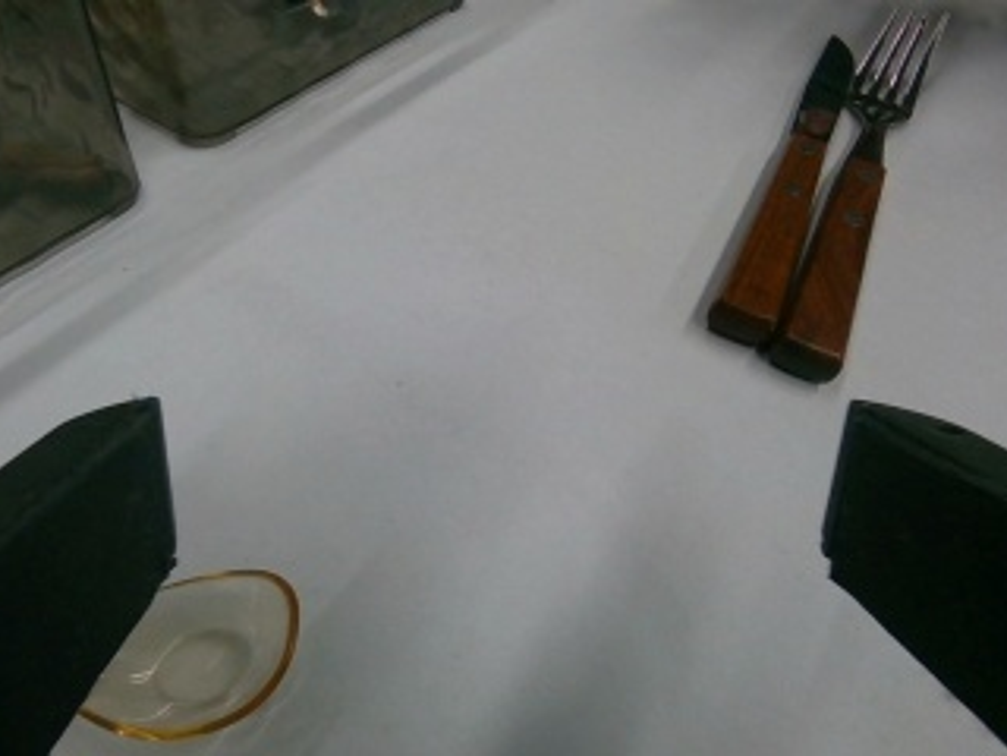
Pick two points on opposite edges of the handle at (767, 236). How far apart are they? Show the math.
Actual span: about 1.4 cm
Edge pixels: (751, 228), (799, 251)
Span in pixels = sqrt((799 - 751)^2 + (251 - 228)^2) = 53 px
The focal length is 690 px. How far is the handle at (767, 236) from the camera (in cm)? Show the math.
Distance = focal length * actual span / span in pixels = 690 * 1.4 / 53 = 18.2 cm
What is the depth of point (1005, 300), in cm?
19.5
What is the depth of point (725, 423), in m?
0.161
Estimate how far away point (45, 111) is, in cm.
15.9
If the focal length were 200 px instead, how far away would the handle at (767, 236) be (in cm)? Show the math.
Distance = focal length * actual span / span in pixels = 200 * 1.4 / 53 = 5.3 cm
